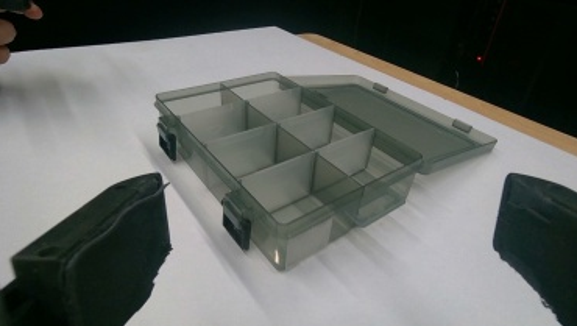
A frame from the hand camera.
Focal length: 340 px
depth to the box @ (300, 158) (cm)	23.2
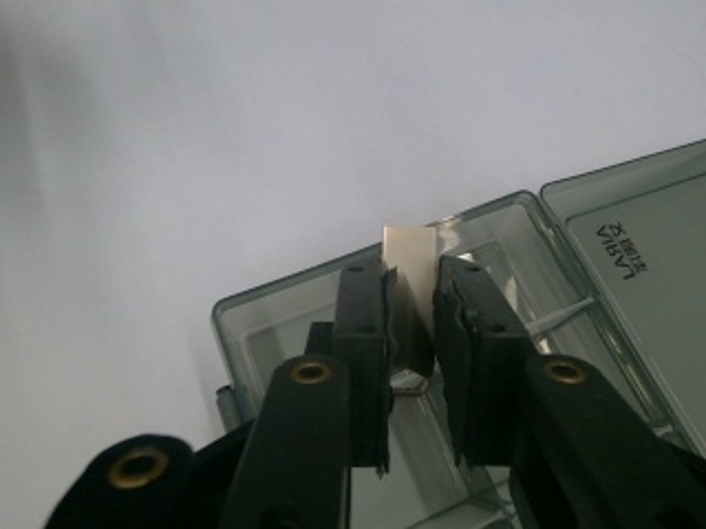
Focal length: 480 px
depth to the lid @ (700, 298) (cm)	20.8
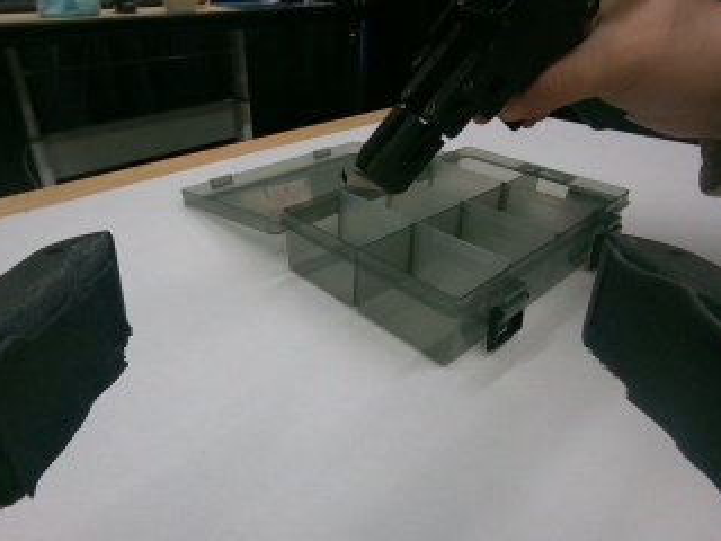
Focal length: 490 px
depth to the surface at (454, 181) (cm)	37.2
